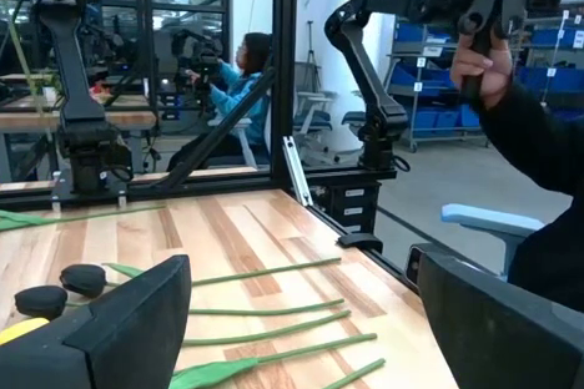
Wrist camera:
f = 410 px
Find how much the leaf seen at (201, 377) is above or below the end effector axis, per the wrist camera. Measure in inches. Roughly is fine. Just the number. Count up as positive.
-8
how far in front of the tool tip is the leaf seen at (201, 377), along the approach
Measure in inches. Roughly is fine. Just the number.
7
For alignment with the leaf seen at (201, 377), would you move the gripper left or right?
left
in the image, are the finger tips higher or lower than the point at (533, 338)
higher
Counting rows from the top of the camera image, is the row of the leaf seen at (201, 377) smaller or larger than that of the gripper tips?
larger
